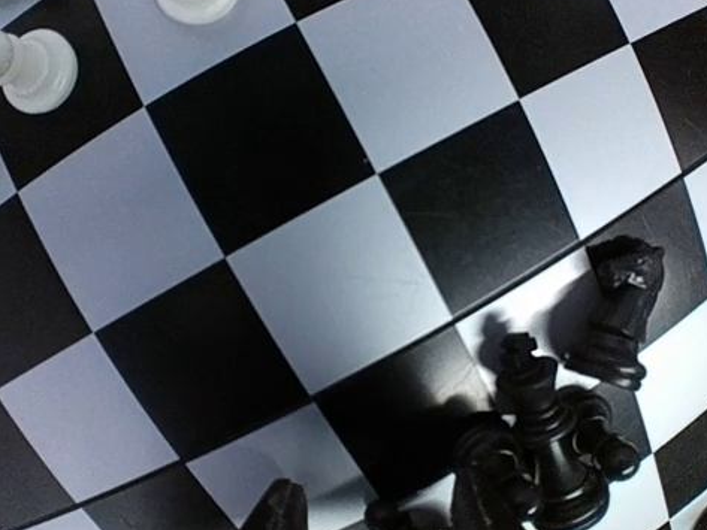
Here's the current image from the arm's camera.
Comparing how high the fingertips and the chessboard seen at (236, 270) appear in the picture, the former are lower.
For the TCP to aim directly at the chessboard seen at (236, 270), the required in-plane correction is 1.0 inches left and 1.7 inches up.
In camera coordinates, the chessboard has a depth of 3.6 inches.
